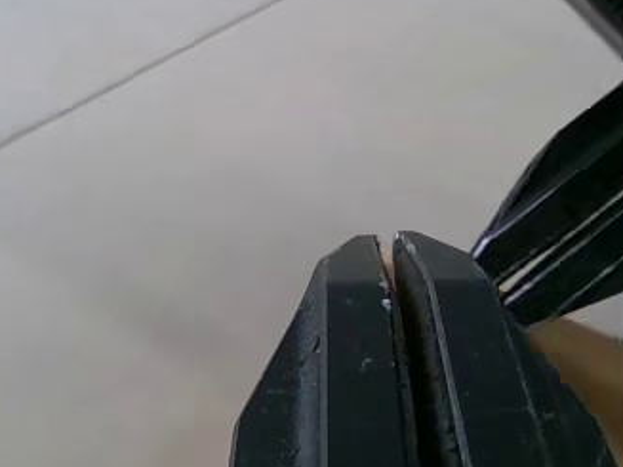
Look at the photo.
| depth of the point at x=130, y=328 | 21 cm |
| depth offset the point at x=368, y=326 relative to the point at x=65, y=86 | -21 cm |
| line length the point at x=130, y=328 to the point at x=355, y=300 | 15 cm |
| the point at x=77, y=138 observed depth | 27 cm |
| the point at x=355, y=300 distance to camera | 7 cm |
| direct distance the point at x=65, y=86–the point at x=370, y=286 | 24 cm |
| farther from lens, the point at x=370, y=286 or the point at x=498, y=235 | The point at x=498, y=235 |
